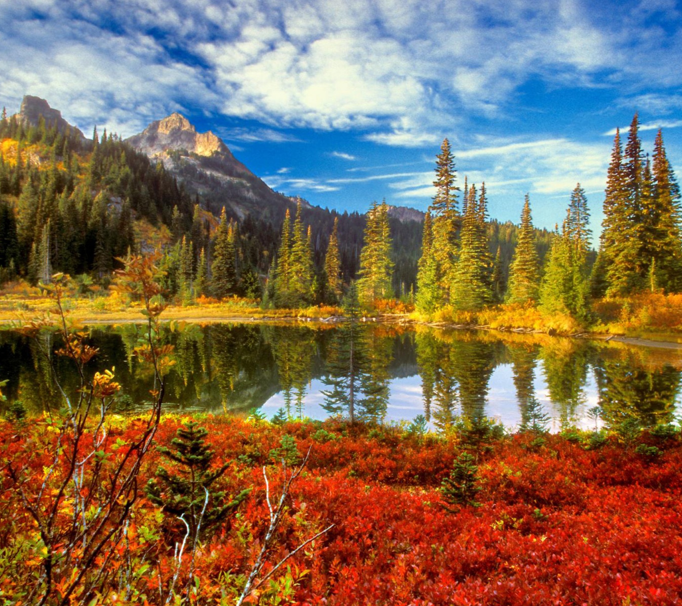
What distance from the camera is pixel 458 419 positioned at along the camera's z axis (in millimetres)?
12409

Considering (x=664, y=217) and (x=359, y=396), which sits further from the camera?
(x=664, y=217)

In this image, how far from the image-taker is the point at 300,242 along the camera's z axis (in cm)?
5580

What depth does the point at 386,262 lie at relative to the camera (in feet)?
171

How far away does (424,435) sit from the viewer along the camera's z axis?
32.5 feet

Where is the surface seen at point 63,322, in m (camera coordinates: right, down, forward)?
(-1.51, 0.11, 2.05)

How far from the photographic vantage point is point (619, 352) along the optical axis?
2261cm

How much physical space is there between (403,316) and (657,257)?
2398 centimetres

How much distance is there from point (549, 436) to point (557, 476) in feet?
9.46

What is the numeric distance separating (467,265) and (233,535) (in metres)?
38.9

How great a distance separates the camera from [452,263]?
4245cm

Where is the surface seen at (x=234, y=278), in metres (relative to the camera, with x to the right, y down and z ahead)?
(-17.12, -3.89, 60.83)

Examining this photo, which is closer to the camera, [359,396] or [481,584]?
[481,584]

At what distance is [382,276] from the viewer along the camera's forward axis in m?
52.3

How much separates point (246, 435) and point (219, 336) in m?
23.9

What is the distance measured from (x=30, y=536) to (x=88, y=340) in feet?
83.6

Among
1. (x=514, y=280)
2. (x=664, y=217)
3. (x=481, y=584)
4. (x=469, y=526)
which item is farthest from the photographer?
(x=514, y=280)

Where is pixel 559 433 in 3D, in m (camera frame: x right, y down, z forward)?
(5.39, 3.22, 9.45)

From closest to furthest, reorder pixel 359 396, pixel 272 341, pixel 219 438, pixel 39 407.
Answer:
pixel 219 438, pixel 39 407, pixel 359 396, pixel 272 341

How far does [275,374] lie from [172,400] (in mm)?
5804

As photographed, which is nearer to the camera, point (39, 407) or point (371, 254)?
point (39, 407)

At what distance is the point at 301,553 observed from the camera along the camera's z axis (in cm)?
369

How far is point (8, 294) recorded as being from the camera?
162ft
